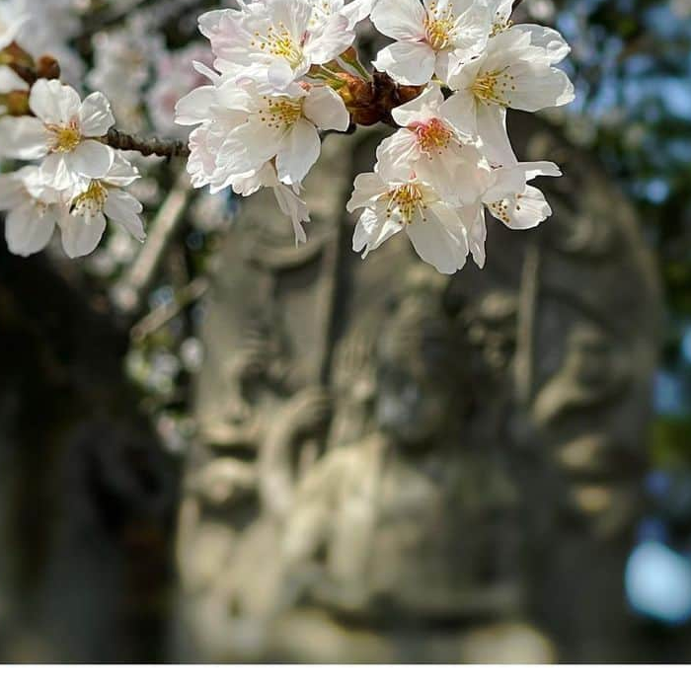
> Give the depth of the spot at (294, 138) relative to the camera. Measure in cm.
42.7cm
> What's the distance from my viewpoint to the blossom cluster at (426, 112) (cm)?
42.6cm
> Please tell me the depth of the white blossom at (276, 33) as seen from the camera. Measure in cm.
42.9cm
